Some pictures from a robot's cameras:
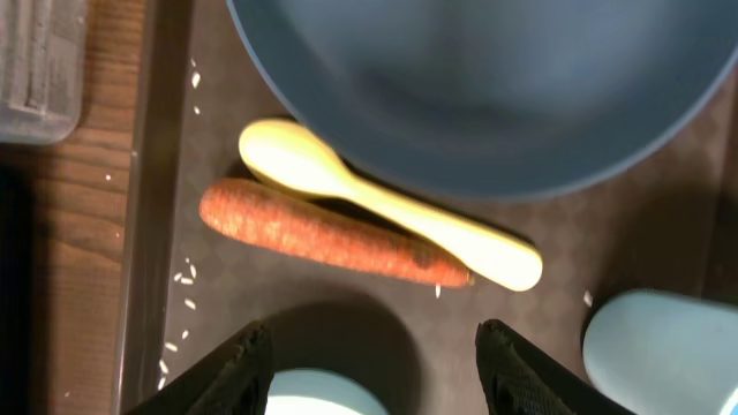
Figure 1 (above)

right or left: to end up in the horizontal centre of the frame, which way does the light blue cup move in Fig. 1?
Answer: Left.
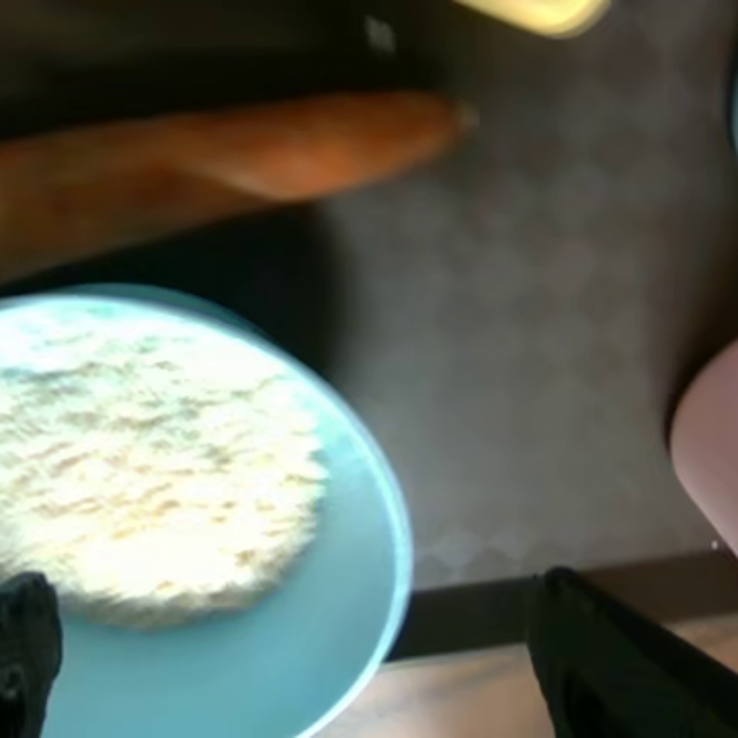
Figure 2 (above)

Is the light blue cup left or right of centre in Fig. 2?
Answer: Left.
